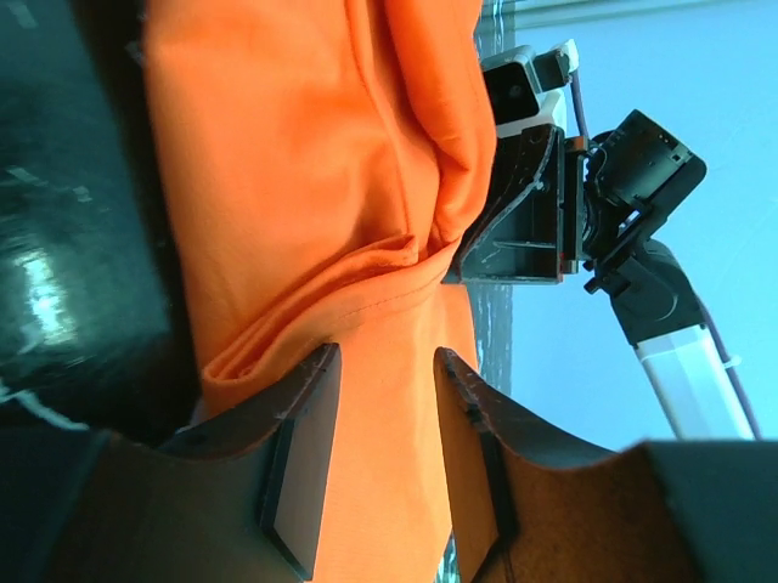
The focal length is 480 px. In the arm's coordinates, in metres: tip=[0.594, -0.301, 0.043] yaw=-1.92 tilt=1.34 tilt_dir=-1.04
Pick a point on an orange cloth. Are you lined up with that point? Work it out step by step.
Orange cloth: pixel (325, 128)
Spot straight below the gripper: (357, 355)
Offset right in the picture ≈ -0.020 m
Offset up in the picture ≈ 0.067 m
Picture right, in the arm's axes = (cos(yaw), sin(yaw)) = (cos(-1.92), sin(-1.92)) = (-0.342, -0.940)
Picture up, in the arm's axes = (-sin(yaw), cos(yaw)) = (0.940, -0.342)
Move = offset right × picture right + offset up × picture up = -0.020 × (-0.342, -0.940) + 0.067 × (0.940, -0.342) = (0.070, -0.004) m
Goal = tip + move = (0.594, -0.301) + (0.070, -0.004) = (0.664, -0.305) m
Length of the move = √(0.070² + (-0.004)²) = 0.070 m
Lined up (within 0.02 m)? 0.070 ≥ 0.02, so no
